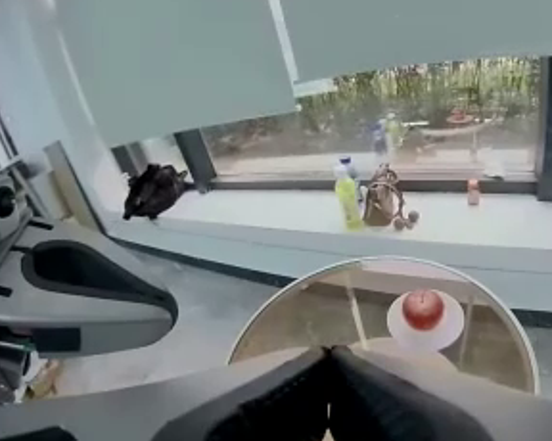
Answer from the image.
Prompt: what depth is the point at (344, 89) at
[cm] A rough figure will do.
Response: 117

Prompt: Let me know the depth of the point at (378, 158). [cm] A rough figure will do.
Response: 128

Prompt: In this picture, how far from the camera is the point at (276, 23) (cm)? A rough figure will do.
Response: 96

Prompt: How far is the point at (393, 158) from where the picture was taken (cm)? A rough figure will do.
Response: 123

